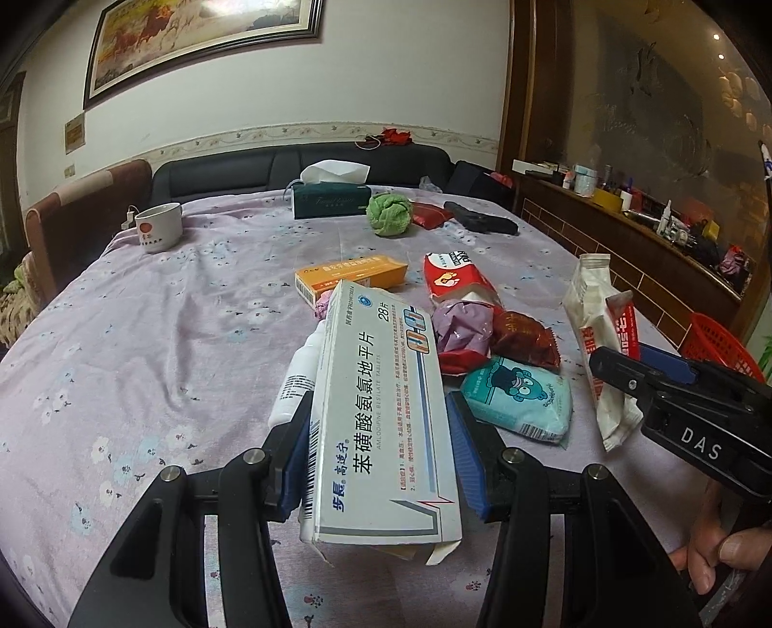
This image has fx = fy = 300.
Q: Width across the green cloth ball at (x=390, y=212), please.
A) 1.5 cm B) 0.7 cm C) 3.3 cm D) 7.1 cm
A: D)
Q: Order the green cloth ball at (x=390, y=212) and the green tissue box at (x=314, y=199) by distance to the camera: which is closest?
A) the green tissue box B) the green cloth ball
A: B)
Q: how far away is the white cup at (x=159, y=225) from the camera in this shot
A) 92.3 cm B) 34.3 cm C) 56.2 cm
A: B)
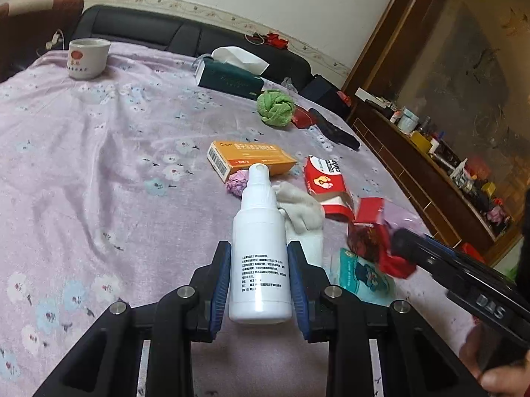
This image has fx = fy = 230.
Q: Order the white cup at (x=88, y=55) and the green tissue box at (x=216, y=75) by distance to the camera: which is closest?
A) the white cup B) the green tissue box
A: A)
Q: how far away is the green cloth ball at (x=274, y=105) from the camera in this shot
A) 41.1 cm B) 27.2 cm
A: A)
